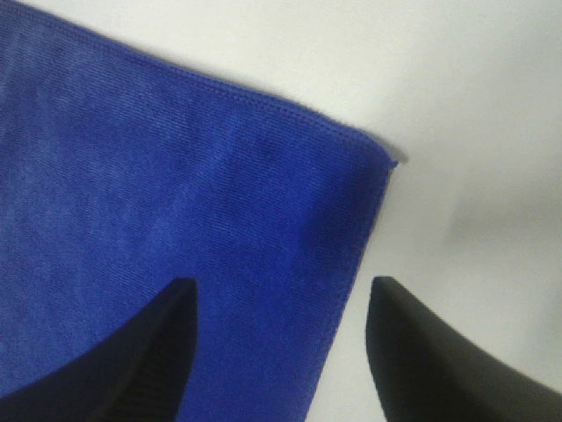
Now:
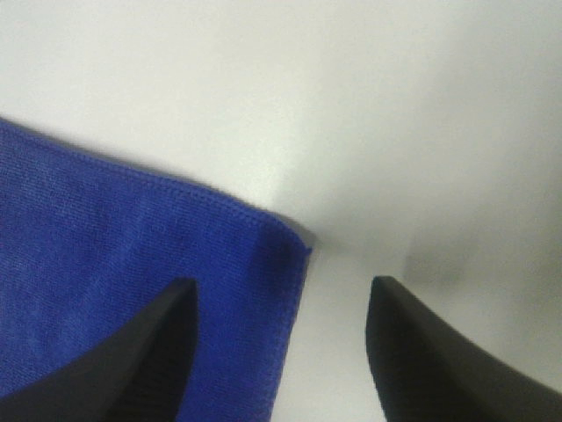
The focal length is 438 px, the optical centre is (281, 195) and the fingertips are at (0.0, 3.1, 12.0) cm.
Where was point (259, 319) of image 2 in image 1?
[338, 228]
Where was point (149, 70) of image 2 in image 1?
out of view
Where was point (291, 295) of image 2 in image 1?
[372, 207]
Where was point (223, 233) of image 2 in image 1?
[309, 147]
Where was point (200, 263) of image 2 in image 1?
[284, 175]
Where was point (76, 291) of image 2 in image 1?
[166, 197]
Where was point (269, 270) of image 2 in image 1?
[352, 182]
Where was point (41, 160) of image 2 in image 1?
[139, 74]
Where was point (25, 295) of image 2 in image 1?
[117, 200]
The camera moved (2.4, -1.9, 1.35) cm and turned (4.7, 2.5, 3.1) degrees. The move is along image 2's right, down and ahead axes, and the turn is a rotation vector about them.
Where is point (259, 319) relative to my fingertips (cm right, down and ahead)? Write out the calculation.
In image 1: (338, 228)
Lens distortion: small
Corrected for the turn = (338, 228) rotated by (-4.7, -2.5, -3.1) degrees = (322, 262)
Shift in x = 322 - 259 = 63 px
Pixels from centre = 322 - 281 = 41 px
Depth = (focal length * move right - pixels from centre * move ahead) / shift = (438 * 2.4 - 41 * 1.35) / 63 = (1051.2 - 55.35) / 63 = 995.85 / 63 = 15.8 cm
Right of the camera = (x - centre x) * depth / focal length = (259 - 281) * 15.8 / 438 = -0.8 cm
Down from the camera = (y - centre y) * depth / focal length = (319 - 195) * 15.8 / 438 = 4.5 cm
Offset = (right, down, depth) - fingertips = (-0.8, 4.5, 15.8) - (0.0, 3.1, 12.0) = (-0.8, 1.4, 3.8) cm
Between the fingers? no
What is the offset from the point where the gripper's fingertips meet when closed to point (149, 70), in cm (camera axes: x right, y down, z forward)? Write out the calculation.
In image 1: out of view, so can't triangulate
Depth by eye ~ 16.0 cm
Right of the camera = (x - centre x) * depth / focal length = (149 - 281) * 16.0 / 438 = -4.8 cm
Down from the camera = (y - centre y) * depth / focal length = (70 - 195) * 16.0 / 438 = -4.6 cm
Offset = (right, down, depth) - fingertips = (-4.8, -4.6, 16.0) - (0.0, 3.1, 12.0) = (-4.8, -7.7, 4.0) cm
Between the fingers? no
